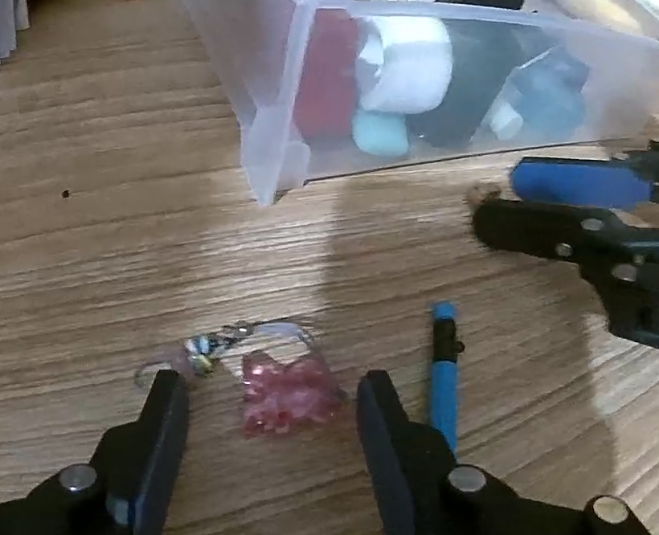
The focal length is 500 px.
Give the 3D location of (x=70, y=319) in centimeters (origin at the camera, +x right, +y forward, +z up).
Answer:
(-7.5, 13.0, -1.6)

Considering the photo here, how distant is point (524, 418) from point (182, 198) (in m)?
0.136

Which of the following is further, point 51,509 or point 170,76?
point 170,76

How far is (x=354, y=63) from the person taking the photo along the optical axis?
132mm

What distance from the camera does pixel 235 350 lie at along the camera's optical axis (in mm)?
138

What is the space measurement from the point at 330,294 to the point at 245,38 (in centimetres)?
8.9

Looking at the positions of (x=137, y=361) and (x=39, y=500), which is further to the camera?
(x=137, y=361)

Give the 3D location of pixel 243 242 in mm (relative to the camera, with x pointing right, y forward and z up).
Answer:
(-28, 159, 8)

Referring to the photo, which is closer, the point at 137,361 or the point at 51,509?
the point at 51,509

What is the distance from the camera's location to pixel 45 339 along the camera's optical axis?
124 millimetres

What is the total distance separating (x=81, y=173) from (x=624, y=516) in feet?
0.604

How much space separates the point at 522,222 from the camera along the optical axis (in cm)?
16.0

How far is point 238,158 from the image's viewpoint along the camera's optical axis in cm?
17.9

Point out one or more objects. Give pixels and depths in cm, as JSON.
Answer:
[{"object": "blue pen", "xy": [444, 375], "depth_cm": 13.8}, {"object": "pink charm", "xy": [288, 399], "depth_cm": 13.3}]

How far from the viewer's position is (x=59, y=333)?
0.127m

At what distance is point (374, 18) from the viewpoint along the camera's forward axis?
0.117 metres

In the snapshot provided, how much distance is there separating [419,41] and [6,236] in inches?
5.74

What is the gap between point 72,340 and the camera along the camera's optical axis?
127 mm
